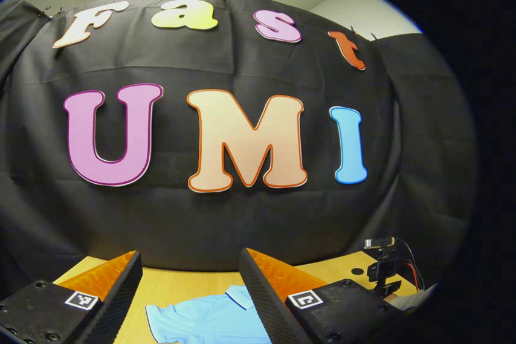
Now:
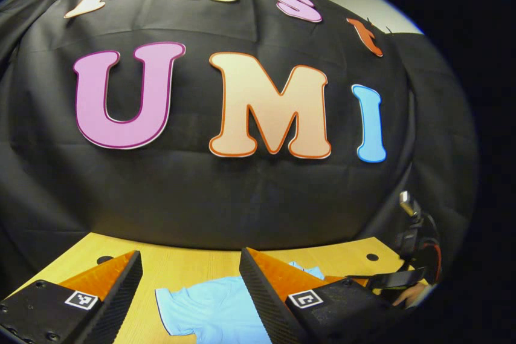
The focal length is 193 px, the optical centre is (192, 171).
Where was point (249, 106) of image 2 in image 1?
[224, 144]
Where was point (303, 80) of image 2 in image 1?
[278, 111]
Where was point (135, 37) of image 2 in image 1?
[118, 75]
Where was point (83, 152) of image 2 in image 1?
[77, 186]
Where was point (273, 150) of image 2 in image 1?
[248, 183]
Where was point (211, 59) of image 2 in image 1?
[188, 98]
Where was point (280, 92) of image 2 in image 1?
[255, 126]
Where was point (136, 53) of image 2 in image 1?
[119, 95]
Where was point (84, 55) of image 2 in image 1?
[72, 93]
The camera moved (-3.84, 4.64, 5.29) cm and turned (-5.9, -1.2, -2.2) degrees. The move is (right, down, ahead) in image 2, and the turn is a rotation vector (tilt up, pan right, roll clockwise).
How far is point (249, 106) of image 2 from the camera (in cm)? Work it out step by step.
Match in image 1: (224, 144)
Lens distortion: too large to triangulate
Estimated depth ≈ 42.0 cm
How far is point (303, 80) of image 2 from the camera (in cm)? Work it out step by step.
Match in image 1: (278, 111)
Lens distortion: too large to triangulate
Estimated depth ≈ 40.5 cm
